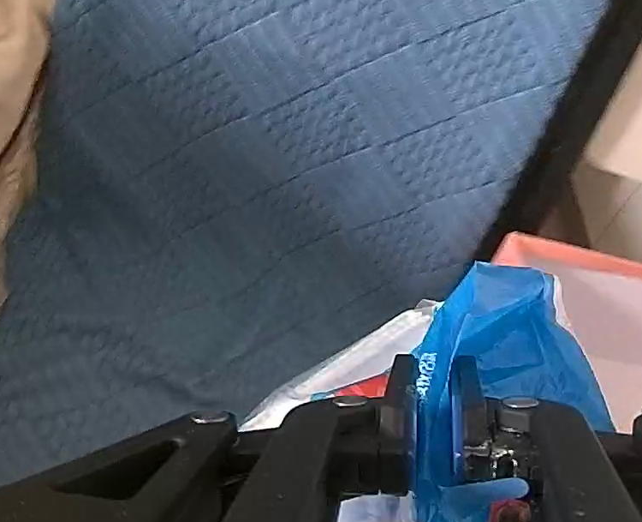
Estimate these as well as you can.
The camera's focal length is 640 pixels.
I want to know how far point (555,113) is from the camera. Use a full sentence.
From the viewpoint of this photo, point (555,113) is 16.2 inches away.
Give me the range from the camera to point (311,31). Use a full sentence.
The range from the camera to point (311,31) is 15.6 inches.
Can you estimate how far point (324,305) is from point (555,113)? Use a full sentence.
Measured in 3D, the distance from point (555,113) to point (324,305) is 9.0 inches.
Say the depth of point (336,63). Use a full sentence.
The camera is separated from point (336,63) by 16.1 inches.
